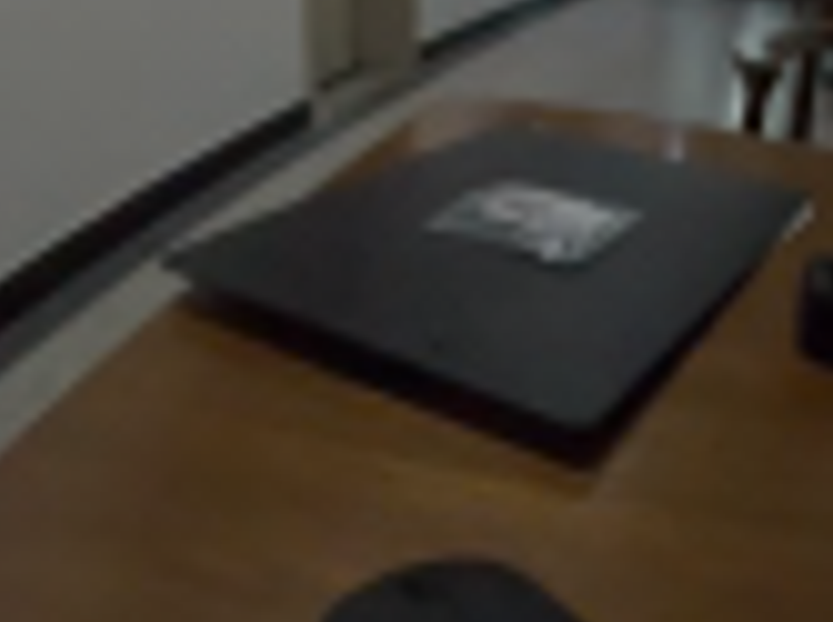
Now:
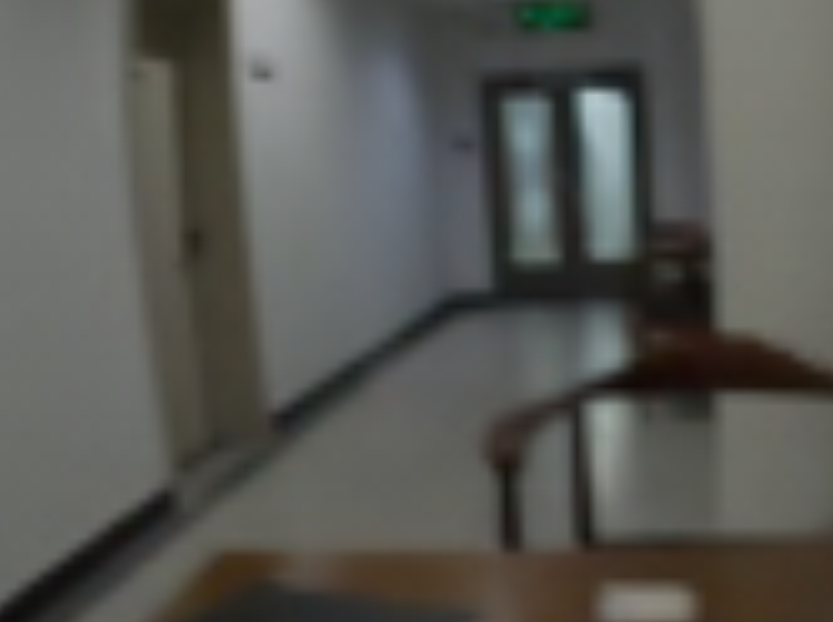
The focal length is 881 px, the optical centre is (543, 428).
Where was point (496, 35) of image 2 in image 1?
out of view
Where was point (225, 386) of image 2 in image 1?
[374, 13]
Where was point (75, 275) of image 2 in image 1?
out of view
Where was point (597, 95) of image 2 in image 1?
out of view
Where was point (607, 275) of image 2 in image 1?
out of view
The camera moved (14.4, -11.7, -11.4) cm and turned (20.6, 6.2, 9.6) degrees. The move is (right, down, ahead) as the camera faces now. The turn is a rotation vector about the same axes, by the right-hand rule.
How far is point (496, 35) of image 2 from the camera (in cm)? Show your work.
In image 1: out of view, so can't triangulate
Depth by eye ≈ 694.2 cm
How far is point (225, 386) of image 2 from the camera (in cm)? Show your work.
In image 1: (374, 13)
Lens distortion: too large to triangulate
Depth by eye ≈ 384.8 cm
